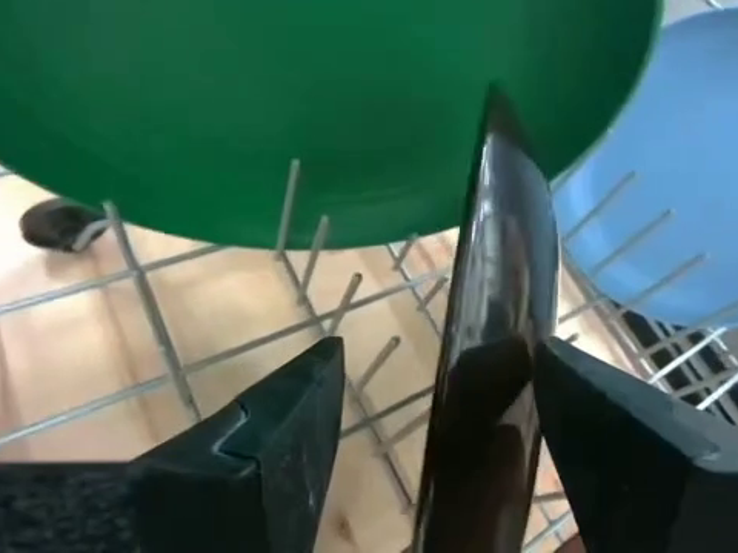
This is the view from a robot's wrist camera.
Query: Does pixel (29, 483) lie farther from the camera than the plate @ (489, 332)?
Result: Nope.
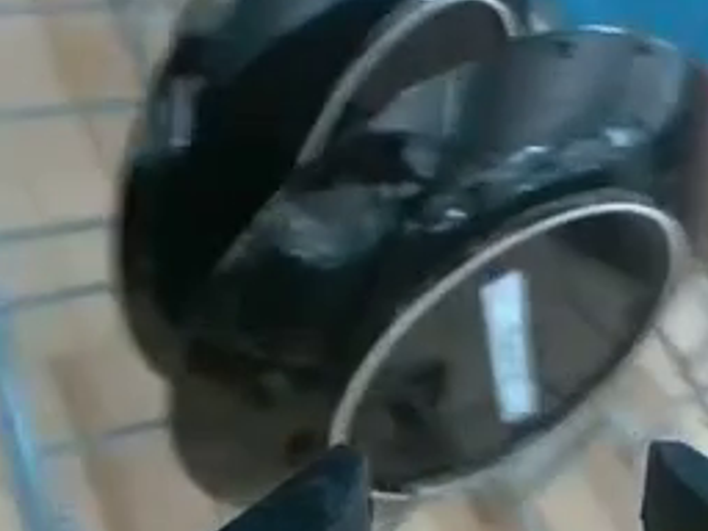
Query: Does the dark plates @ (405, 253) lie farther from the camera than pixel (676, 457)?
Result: Yep.
